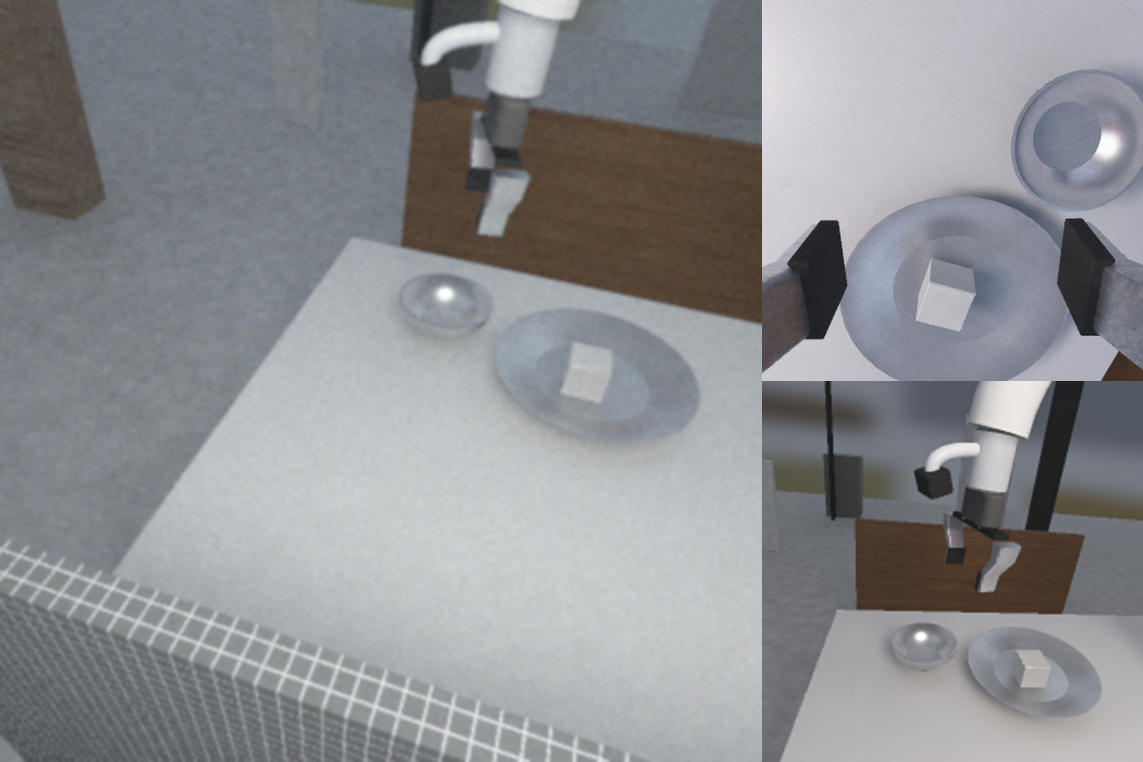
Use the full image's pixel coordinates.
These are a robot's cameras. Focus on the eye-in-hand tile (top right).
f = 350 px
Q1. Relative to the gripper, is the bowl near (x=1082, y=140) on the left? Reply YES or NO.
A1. NO

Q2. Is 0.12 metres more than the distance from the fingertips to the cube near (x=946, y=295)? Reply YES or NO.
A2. NO

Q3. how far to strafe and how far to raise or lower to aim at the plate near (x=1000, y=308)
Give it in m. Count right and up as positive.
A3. [0.049, -0.189]

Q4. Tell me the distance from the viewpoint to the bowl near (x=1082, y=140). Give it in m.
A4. 0.306

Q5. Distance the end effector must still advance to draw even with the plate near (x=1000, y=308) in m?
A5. 0.196

